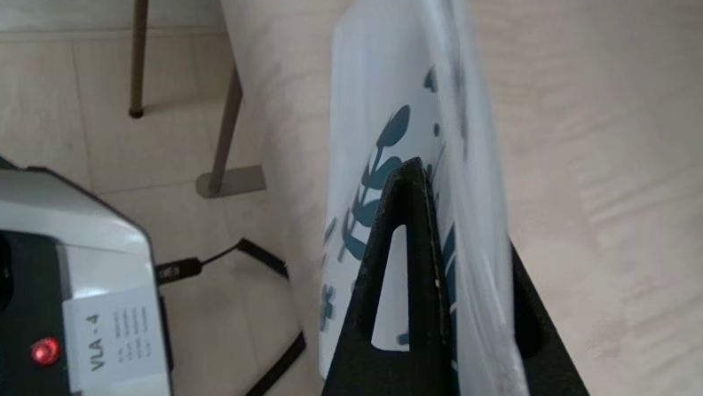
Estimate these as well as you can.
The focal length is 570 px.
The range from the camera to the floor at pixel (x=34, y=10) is 1040 millimeters.
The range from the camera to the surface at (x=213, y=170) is 943 millimeters.
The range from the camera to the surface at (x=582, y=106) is 288 millimeters.
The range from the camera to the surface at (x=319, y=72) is 255 millimeters.
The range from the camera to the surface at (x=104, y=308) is 641 millimeters.
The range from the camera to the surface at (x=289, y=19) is 266 millimeters.
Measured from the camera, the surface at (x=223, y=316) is 932 millimeters away.
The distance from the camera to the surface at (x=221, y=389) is 893 millimeters.
